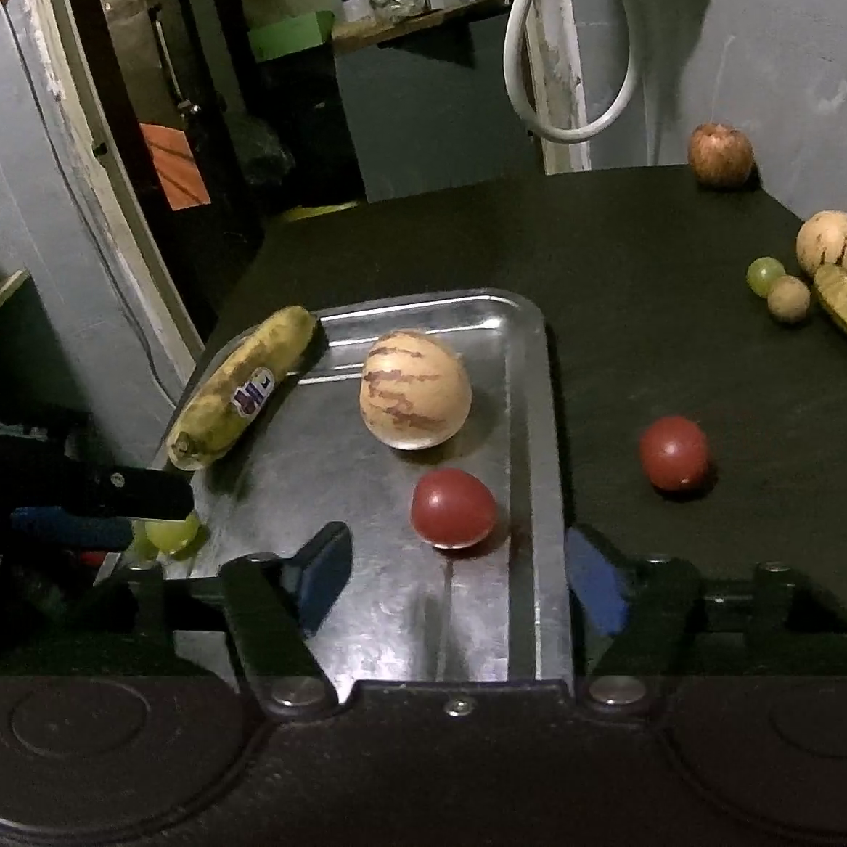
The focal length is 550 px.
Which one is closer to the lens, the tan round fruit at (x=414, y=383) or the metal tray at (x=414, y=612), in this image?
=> The nearer one is the metal tray.
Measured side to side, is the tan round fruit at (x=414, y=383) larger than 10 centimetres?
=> No.
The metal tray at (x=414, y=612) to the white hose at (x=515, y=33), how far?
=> About 58.2 centimetres.
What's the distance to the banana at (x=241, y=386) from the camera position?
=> Depth: 27.4 centimetres.
